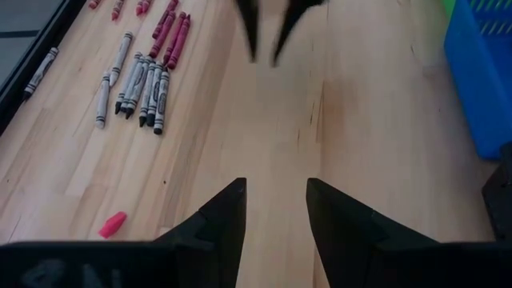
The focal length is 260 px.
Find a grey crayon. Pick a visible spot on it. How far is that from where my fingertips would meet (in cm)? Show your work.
Where the fingertips would meet: at (281, 191), depth ≈ 11.0 cm
Grey crayon: at (50, 57), depth ≈ 36.0 cm
Ahead = object depth - fingertip depth = 36.0 - 11.0 = 25.0 cm
Right of the fingertips ≈ -30.1 cm
Down from the fingertips ≈ -14.4 cm
Total distance = √(ahead² + right² + down²) = √(25.0² + (-30.1)² + (-14.4)²) = 41.7 cm
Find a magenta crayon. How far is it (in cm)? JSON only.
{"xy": [184, 30], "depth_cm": 33.3}
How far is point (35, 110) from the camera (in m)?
0.33
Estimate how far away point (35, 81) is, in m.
0.34
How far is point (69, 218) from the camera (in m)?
0.25
